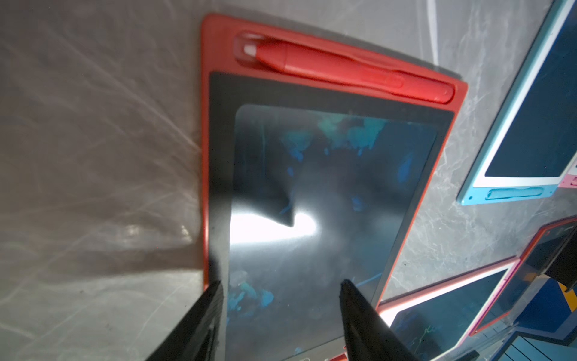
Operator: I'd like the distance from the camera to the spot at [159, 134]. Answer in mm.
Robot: 72 mm.
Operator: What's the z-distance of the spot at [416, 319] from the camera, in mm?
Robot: 229 mm.
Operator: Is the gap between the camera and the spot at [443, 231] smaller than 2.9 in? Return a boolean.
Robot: False
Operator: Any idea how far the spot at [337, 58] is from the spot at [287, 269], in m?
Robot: 0.109 m.
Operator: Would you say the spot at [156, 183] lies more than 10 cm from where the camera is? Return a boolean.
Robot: False
